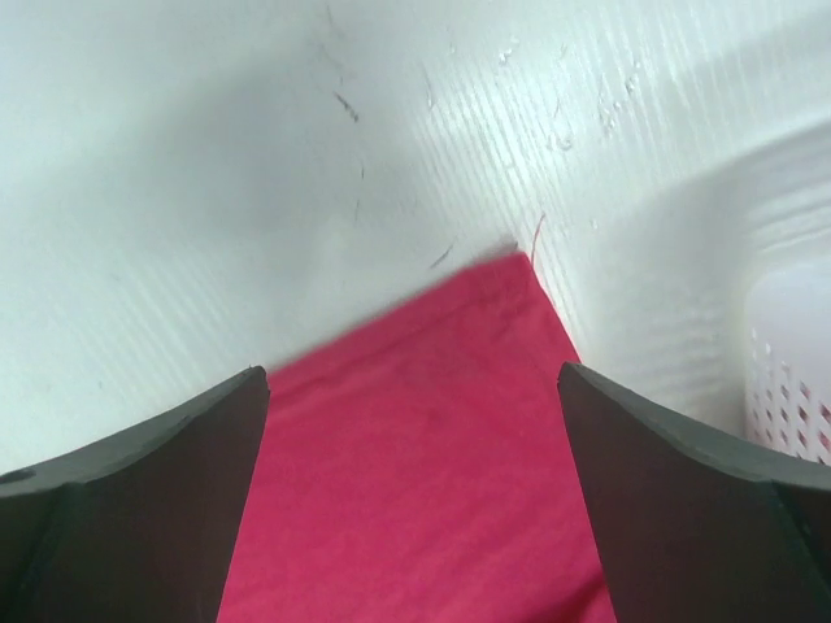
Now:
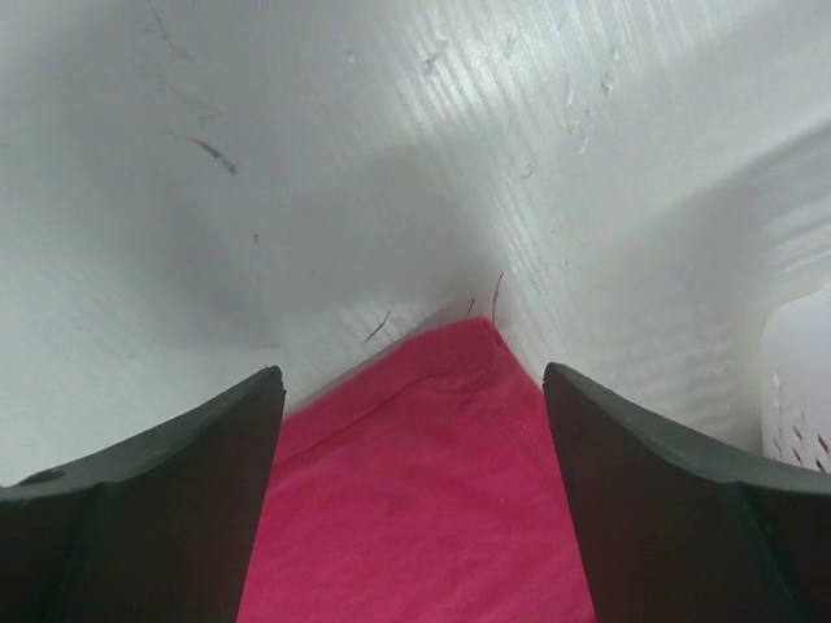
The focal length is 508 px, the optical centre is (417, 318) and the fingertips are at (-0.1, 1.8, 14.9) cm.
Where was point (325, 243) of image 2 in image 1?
[412, 183]
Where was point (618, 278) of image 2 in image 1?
[630, 239]
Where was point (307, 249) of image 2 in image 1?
[398, 187]
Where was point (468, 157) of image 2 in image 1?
[524, 131]
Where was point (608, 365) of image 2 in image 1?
[617, 315]
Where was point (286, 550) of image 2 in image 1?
[334, 456]
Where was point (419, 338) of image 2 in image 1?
[473, 269]
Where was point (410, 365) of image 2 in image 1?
[464, 291]
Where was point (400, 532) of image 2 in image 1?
[434, 451]
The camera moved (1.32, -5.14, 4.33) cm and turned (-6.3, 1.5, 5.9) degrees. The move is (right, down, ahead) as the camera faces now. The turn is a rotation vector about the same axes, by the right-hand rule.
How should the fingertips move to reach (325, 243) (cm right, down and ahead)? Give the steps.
Same point in image 1: (412, 183)
Lens distortion: small
Without the rotation = (412, 183) rotated by (6.3, -1.5, -5.9) degrees = (381, 123)
Shift in y = 123 - 243 = -120 px
Pixels from centre = 123 - 318 = -195 px
Depth = (focal length * move down - pixels from centre * move ahead) / shift = (508 * (-5.14) - (-195) * 4.33) / (-120) = (-2611.12 - (-844.35)) / (-120) = -1766.77 / (-120) = 14.7 cm
Right of the camera = (x - centre x) * depth / focal length = (325 - 417) * 14.7 / 508 = -2.7 cm
Down from the camera = (y - centre y) * depth / focal length = (243 - 318) * 14.7 / 508 = -2.2 cm
Offset = (right, down, depth) - fingertips = (-2.7, -2.2, 14.7) - (-0.1, 1.8, 14.9) = (-2.6, -4.0, -0.2) cm
Between the fingers? no
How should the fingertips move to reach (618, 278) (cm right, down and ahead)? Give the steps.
Same point in image 1: (630, 239)
Lens distortion: small
Without the rotation = (630, 239) rotated by (6.3, -1.5, -5.9) degrees = (608, 160)
Shift in y = 160 - 278 = -118 px
Pixels from centre = 160 - 318 = -158 px
Depth = (focal length * move down - pixels from centre * move ahead) / shift = (508 * (-5.14) - (-158) * 4.33) / (-118) = (-2611.12 - (-684.14)) / (-118) = -1926.98 / (-118) = 16.3 cm
Right of the camera = (x - centre x) * depth / focal length = (618 - 417) * 16.3 / 508 = 6.4 cm
Down from the camera = (y - centre y) * depth / focal length = (278 - 318) * 16.3 / 508 = -1.3 cm
Offset = (right, down, depth) - fingertips = (6.4, -1.3, 16.3) - (-0.1, 1.8, 14.9) = (6.5, -3.1, 1.4) cm
Between the fingers? no
